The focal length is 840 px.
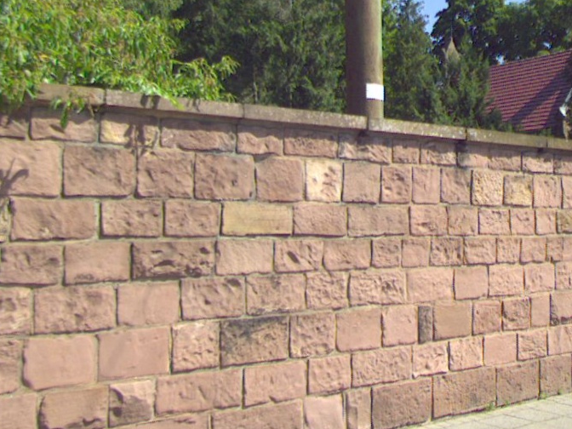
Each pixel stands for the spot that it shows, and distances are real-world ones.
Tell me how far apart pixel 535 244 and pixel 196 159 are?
2925 millimetres

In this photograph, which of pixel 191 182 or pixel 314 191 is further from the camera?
pixel 314 191

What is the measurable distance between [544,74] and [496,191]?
4623 cm

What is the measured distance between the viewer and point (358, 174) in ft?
17.4

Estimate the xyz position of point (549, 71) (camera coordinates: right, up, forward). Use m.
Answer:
(15.79, 8.23, 49.22)

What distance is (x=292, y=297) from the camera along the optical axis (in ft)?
16.3

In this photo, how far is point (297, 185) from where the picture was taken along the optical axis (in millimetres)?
5016

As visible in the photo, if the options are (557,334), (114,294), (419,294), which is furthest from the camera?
(557,334)

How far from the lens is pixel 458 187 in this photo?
579cm

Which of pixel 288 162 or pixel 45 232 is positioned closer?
pixel 45 232

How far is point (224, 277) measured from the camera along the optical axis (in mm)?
4713

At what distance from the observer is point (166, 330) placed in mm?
4511

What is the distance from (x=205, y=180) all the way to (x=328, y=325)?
1153 mm

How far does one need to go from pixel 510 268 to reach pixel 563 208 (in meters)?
0.76

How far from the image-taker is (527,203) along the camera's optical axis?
624 centimetres

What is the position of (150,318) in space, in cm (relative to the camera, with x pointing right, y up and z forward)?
(-69, -52, 447)

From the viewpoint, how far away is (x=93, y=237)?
4.30 meters

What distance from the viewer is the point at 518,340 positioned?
611cm

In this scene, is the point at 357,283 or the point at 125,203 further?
the point at 357,283

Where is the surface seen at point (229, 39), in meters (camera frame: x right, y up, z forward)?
(-1.67, 5.16, 26.21)

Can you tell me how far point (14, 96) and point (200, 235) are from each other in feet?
3.78

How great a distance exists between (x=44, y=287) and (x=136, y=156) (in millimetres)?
778

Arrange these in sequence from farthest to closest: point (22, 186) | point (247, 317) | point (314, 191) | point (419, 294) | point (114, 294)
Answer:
point (419, 294) > point (314, 191) > point (247, 317) > point (114, 294) > point (22, 186)
